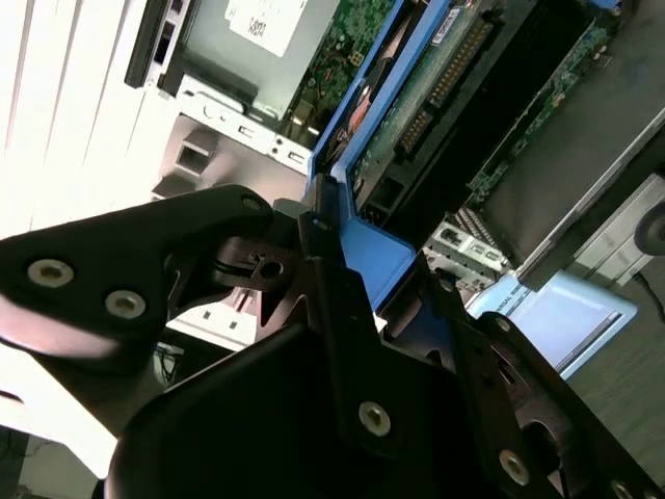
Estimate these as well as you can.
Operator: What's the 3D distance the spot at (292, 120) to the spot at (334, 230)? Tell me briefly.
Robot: Close to 304mm.
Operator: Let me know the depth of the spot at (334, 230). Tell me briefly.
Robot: It's roughly 121mm from the lens.
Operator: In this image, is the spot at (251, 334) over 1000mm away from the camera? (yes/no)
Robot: no
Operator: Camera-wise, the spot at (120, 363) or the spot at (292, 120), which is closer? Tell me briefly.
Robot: The spot at (120, 363) is closer to the camera.
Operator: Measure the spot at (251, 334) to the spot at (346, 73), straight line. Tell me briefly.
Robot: Approximately 379mm.
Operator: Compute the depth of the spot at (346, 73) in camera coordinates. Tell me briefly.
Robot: Looks like 406mm.
